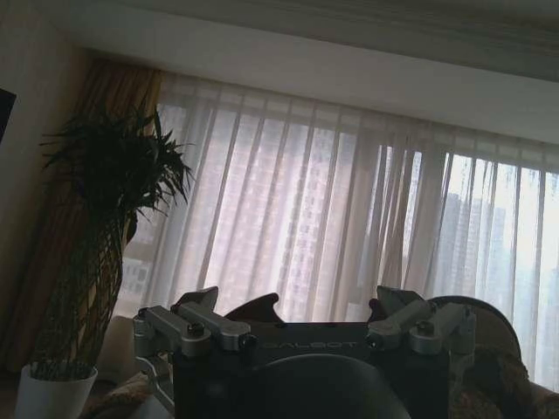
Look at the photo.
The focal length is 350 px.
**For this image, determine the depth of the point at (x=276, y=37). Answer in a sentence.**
I'd estimate 1.83 metres.

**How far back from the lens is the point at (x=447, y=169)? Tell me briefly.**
Close to 2.61 metres.

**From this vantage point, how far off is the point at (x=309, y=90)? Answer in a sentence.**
I'd estimate 2.38 metres.

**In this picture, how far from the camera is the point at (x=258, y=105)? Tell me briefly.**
About 2.66 metres from the camera.

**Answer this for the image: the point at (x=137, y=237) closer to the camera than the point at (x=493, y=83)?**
No.

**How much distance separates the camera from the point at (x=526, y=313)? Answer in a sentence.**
That's 2.42 metres.

